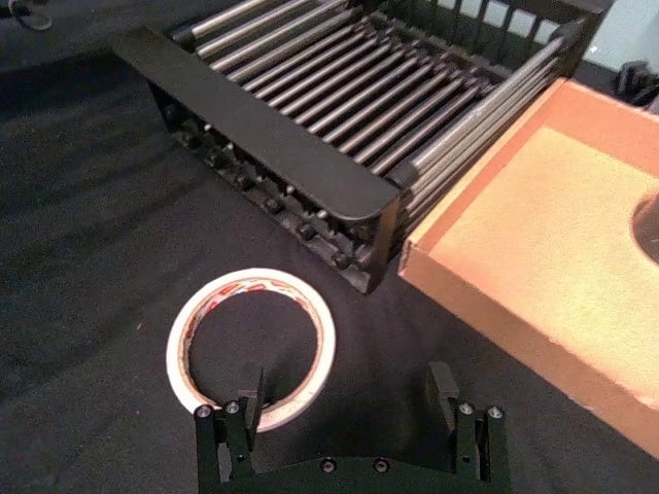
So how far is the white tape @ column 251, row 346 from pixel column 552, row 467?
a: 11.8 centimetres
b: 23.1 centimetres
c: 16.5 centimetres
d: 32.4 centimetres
c
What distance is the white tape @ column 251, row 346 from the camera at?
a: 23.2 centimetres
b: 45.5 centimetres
a
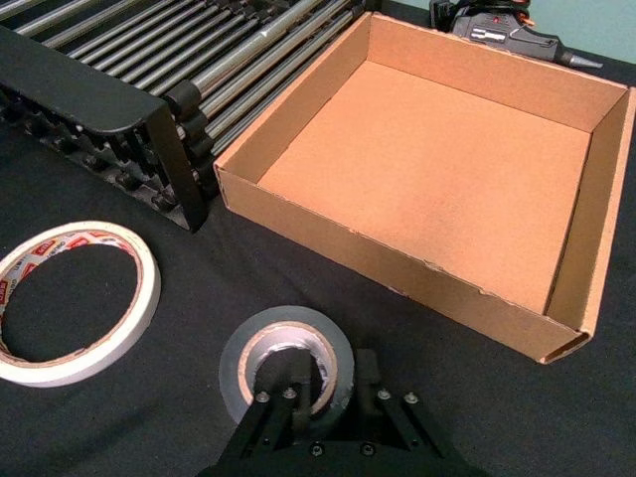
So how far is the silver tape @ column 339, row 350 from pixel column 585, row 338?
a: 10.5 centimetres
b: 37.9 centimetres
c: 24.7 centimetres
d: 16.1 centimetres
a
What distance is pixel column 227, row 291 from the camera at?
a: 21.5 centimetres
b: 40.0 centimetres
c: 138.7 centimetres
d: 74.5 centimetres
a
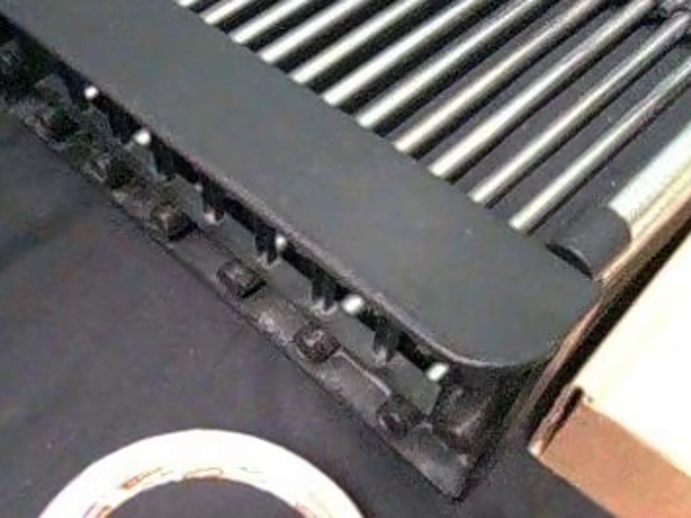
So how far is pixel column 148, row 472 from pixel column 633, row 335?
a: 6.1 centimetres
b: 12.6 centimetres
b
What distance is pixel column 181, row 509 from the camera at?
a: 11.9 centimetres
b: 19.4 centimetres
b
